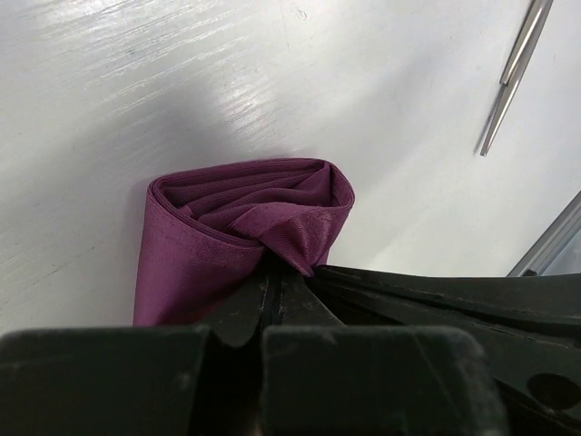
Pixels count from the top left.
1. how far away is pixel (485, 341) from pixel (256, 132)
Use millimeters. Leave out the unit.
99
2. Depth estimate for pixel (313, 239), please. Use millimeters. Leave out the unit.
120
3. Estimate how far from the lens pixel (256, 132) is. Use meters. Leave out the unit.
0.132
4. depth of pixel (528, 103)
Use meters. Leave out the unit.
0.277
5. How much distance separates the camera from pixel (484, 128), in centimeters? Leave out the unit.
24.6
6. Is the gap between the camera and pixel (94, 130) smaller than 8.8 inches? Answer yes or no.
Yes.
